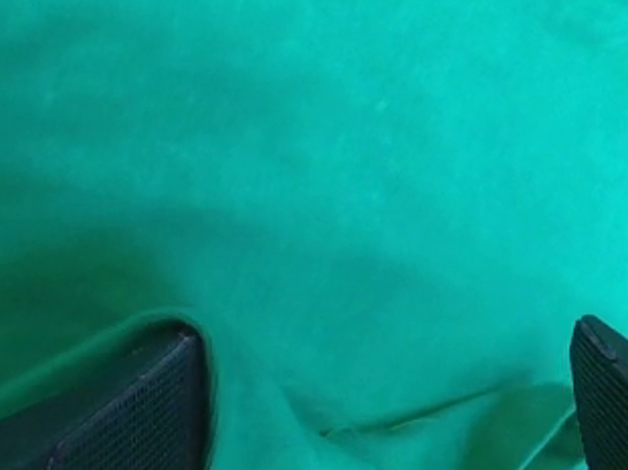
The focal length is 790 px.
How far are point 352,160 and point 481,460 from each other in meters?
0.100

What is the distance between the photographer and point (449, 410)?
23.5 cm

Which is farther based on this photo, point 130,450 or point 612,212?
point 612,212

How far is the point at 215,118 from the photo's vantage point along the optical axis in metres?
0.185

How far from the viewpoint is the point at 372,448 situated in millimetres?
221

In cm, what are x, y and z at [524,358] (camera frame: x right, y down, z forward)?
(6.8, 4.0, 24.9)

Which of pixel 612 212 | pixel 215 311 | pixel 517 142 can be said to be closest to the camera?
pixel 215 311

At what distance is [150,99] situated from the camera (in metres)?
0.177

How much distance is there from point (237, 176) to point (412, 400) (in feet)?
0.284

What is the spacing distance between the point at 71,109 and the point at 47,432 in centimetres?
9.0

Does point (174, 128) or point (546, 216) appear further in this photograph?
point (546, 216)

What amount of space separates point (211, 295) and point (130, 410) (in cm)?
8.5

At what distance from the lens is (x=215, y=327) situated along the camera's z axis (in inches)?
7.55

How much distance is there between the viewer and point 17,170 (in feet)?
0.541

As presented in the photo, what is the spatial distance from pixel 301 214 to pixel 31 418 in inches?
4.27

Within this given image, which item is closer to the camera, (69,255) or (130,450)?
(130,450)

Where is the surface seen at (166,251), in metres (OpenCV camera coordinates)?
(-0.033, 0.004, 0.185)

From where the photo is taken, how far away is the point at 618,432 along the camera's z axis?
11.0 cm

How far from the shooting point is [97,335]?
17.8cm

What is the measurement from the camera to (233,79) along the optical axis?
18.5 cm

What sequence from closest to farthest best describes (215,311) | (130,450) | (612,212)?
(130,450) → (215,311) → (612,212)

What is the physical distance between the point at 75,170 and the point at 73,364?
4.1 cm

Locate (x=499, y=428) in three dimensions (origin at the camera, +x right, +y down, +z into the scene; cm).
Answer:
(5.7, 6.0, 23.7)
